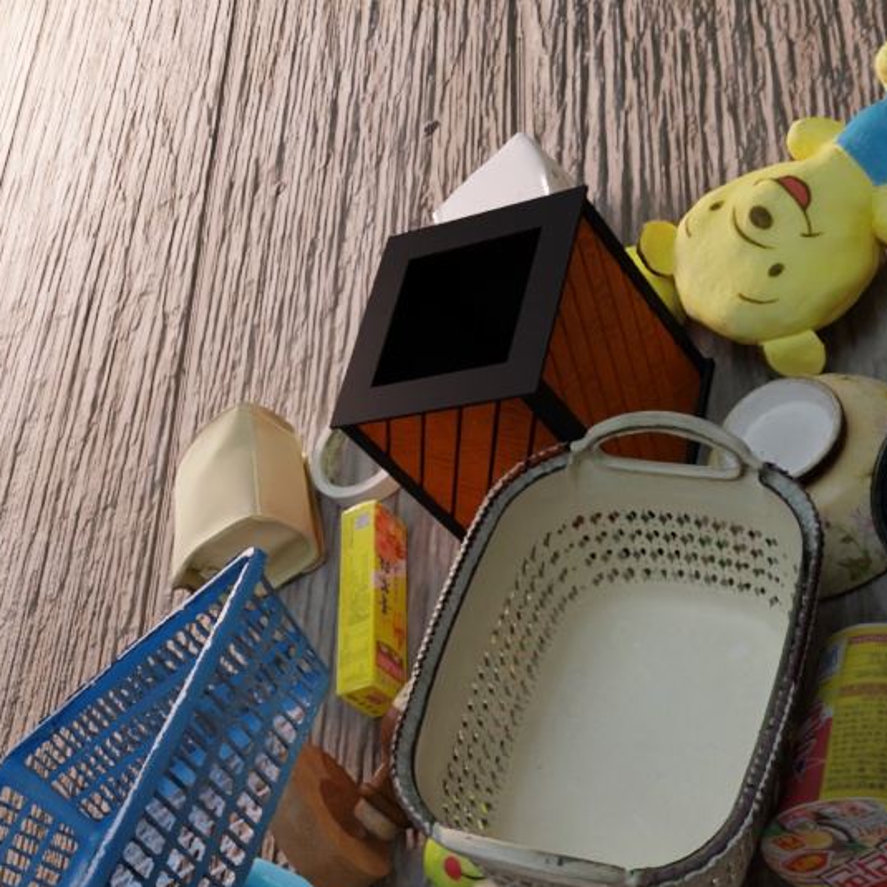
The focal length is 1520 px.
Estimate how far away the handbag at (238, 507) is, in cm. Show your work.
Edge pixels: (272, 411), (272, 586)
Real size across the line of sight: about 12.8 cm
Size in the image = 586 - 411 = 175 px
Distance = focal length * real size / size in the image = 1520 * 12.8 / 175 = 111.2 cm
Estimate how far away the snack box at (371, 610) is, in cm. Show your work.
Edge pixels: (376, 501), (371, 717)
Real size across the line of sight: about 14.3 cm
Size in the image = sqrt((376 - 371)^2 + (717 - 501)^2) = 216 px
Distance = focal length * real size / size in the image = 1520 * 14.3 / 216 = 100.6 cm
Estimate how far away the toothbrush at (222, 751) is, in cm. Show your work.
Edge pixels: (250, 629), (163, 833)
Real size across the line of sight: about 15.5 cm
Size in the image = sqrt((250 - 163)^2 + (833 - 629)^2) = 222 px
Distance = focal length * real size / size in the image = 1520 * 15.5 / 222 = 106.1 cm
